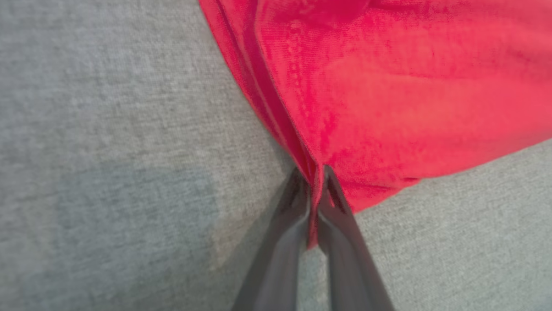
Q1. In this picture, how far from the camera is the point at 266,252?
Options: 3.1 centimeters | 6.7 centimeters | 1.5 centimeters
A1. 6.7 centimeters

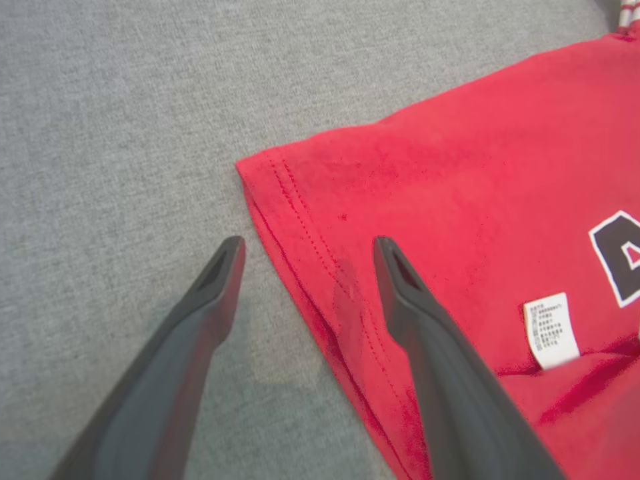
Q2. In this picture, how far from the camera is the garment at 473,187?
Options: 16.0 centimeters | 8.2 centimeters
A2. 16.0 centimeters

